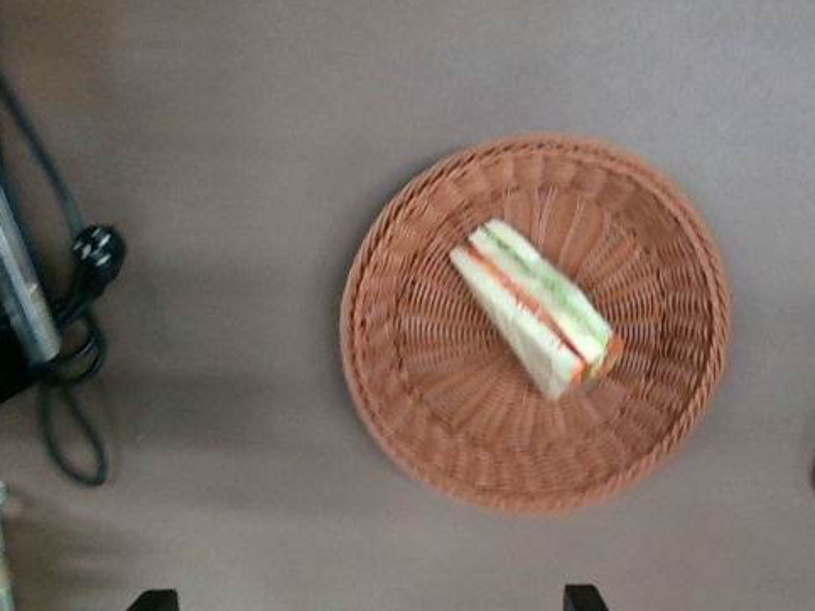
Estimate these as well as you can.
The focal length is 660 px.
What would you say the width of the round reddish-brown wicker basket is? A rough figure will do. Say it as you would aloud.
Answer:
two hundred ninety-two millimetres
Farther one, the sandwich or the round reddish-brown wicker basket?
Answer:
the round reddish-brown wicker basket
